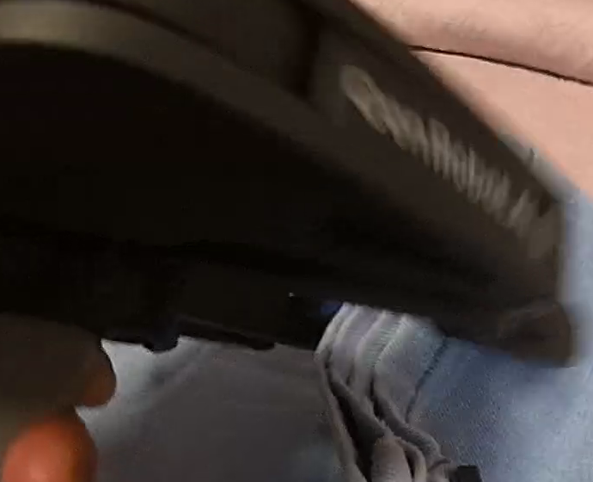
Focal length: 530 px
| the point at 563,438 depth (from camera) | 12 cm |
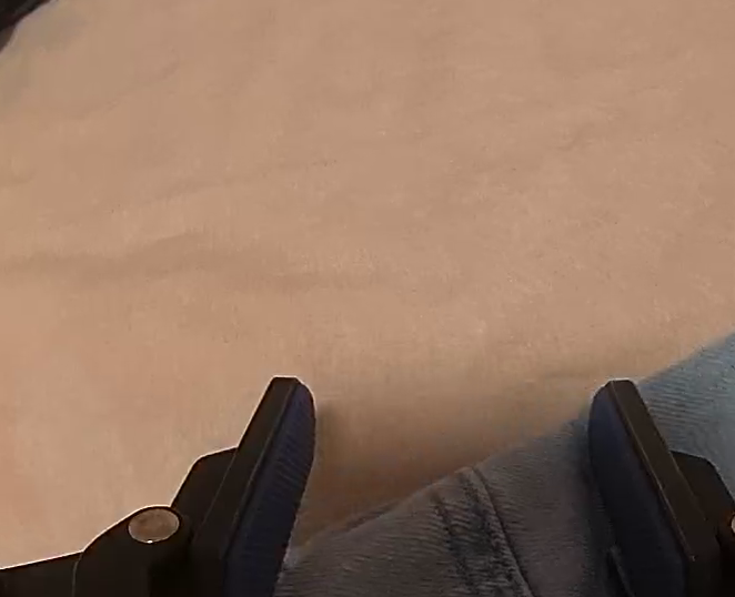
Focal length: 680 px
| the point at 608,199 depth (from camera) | 14 cm |
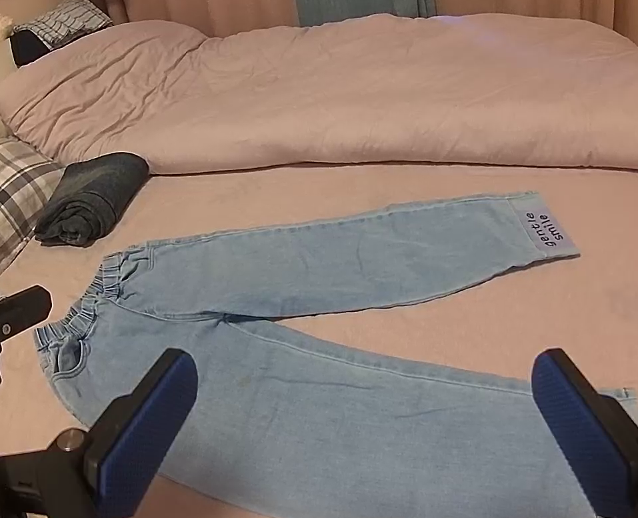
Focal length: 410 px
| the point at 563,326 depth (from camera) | 35 cm |
